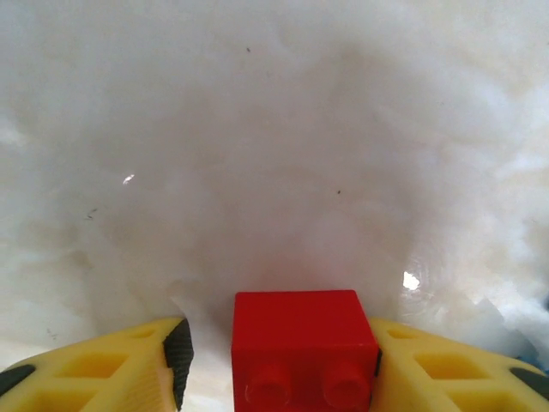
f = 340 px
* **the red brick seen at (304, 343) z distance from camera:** 0.070m
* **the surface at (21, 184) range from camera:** 0.073m
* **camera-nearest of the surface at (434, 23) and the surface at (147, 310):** the surface at (434, 23)
